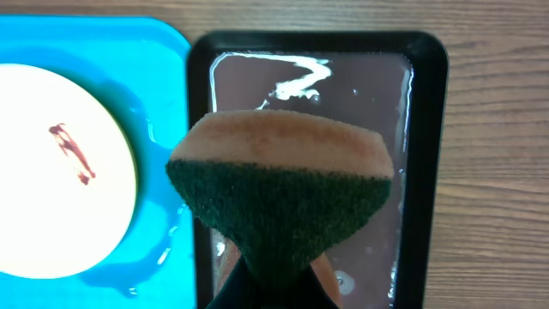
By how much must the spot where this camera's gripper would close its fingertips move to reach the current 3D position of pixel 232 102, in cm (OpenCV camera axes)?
(-3.3, -7.8, 14.2)

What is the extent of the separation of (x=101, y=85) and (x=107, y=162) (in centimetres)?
6.8

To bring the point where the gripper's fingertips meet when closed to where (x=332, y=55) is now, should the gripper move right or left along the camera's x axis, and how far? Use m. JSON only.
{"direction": "right", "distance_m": 0.050}

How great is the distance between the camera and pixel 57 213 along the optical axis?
0.258m

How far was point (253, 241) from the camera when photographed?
64 millimetres

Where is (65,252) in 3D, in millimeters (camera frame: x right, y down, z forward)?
(-197, 95, 263)

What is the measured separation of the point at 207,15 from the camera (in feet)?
0.758

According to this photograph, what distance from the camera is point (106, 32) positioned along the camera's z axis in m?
0.231

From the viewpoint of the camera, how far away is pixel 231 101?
0.237 meters

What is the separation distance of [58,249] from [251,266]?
286 millimetres

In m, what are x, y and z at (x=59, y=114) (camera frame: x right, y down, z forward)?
(-0.186, -0.034, 0.241)

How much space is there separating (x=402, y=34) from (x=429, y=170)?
0.104 meters

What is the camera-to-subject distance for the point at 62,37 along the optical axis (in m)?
0.235

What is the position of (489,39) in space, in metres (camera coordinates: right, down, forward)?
(0.179, -0.093, 0.227)

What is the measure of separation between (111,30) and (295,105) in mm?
165

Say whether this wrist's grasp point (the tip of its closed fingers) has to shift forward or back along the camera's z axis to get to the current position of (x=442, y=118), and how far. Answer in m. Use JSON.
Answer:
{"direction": "forward", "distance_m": 0.105}

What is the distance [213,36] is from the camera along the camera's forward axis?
8.77 inches

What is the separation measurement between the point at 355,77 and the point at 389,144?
0.212 ft

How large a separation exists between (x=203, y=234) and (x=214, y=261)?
3.2 cm

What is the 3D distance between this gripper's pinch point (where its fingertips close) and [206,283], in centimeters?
19.0

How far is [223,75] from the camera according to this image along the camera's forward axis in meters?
0.233

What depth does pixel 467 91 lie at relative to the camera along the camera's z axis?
0.234m

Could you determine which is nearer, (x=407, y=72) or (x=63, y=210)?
(x=407, y=72)

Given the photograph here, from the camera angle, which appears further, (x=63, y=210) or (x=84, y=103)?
(x=63, y=210)

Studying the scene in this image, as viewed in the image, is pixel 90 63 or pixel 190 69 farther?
pixel 90 63
